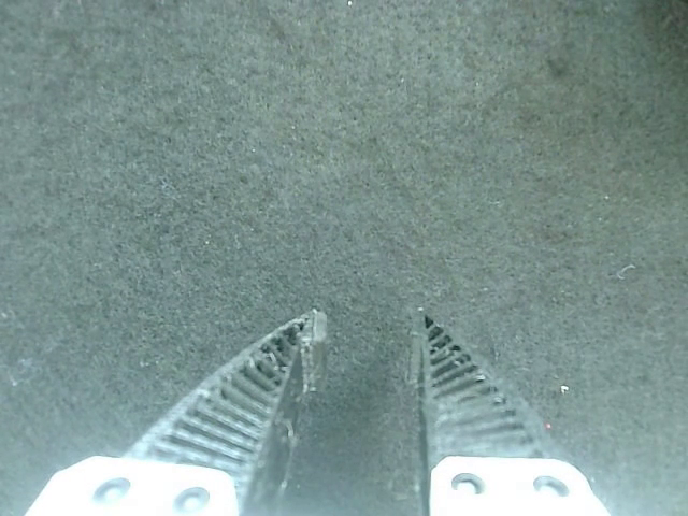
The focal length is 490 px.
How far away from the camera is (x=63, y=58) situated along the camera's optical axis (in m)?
0.17

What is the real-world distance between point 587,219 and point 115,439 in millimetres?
155

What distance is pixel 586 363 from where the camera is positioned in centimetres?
13.6

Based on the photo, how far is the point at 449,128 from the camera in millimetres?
147

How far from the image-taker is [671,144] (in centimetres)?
13.9

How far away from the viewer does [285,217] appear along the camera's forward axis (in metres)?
0.15

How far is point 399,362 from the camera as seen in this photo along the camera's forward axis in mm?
142

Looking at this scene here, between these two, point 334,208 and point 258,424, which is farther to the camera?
point 334,208

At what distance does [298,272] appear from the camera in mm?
149

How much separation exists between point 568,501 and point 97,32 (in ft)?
0.61

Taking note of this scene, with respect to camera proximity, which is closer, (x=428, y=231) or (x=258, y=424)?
(x=258, y=424)

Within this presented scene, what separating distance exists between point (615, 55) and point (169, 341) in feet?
0.52

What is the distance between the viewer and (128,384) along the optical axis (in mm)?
152

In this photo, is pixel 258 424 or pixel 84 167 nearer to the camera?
pixel 258 424

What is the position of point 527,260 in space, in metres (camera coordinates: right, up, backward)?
(0.054, -0.003, -0.140)

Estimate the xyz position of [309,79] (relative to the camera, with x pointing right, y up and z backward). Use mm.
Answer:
(-9, 54, -155)

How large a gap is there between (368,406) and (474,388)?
51mm

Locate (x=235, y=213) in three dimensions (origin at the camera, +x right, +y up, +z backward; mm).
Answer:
(-32, 12, -153)

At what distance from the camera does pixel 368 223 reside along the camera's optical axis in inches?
5.80

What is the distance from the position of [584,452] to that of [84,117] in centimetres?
18.4

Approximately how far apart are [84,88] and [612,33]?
0.550 ft
